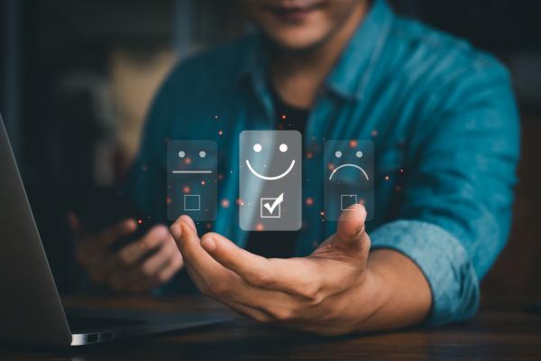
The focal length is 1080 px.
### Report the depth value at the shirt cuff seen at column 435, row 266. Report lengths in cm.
About 79 centimetres.

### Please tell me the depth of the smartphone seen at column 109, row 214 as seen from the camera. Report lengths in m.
I'd estimate 1.05 metres.

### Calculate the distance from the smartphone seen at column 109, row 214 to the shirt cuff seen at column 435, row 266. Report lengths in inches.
My estimate is 15 inches.

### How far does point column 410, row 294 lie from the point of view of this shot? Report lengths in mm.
The depth is 756 millimetres.

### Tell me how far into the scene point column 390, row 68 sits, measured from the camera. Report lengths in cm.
It's roughly 113 centimetres from the lens.

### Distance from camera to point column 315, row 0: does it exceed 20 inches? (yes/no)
Yes.

